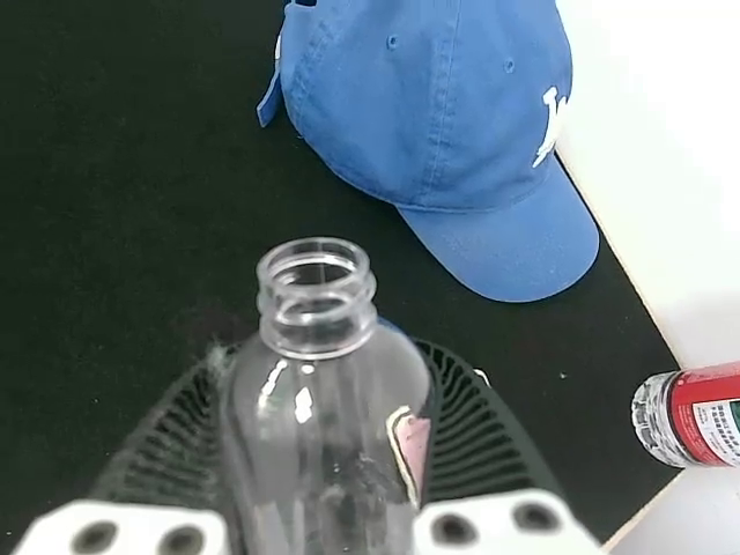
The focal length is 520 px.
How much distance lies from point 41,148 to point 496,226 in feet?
0.858

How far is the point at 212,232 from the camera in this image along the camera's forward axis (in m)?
0.290

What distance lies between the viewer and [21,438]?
234mm

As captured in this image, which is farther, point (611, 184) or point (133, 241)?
point (611, 184)

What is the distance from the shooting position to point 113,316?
26.2cm

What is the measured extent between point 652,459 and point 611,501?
1.79 inches

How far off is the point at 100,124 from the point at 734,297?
413 millimetres

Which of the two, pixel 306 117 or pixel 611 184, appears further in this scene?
pixel 611 184

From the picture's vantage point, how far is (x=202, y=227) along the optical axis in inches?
11.38

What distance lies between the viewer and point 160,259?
0.277 metres

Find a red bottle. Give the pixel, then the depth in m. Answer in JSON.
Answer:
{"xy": [693, 417], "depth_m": 0.305}

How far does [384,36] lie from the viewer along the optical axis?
11.02 inches

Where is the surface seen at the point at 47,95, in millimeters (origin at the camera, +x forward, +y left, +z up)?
(281, 169, 95)

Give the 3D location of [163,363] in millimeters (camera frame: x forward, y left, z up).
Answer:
(263, 100, -46)

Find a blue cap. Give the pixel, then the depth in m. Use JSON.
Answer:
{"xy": [429, 127], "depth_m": 0.279}

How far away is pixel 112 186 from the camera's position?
279 millimetres

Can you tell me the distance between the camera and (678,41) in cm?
32.8

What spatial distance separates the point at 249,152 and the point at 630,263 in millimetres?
284
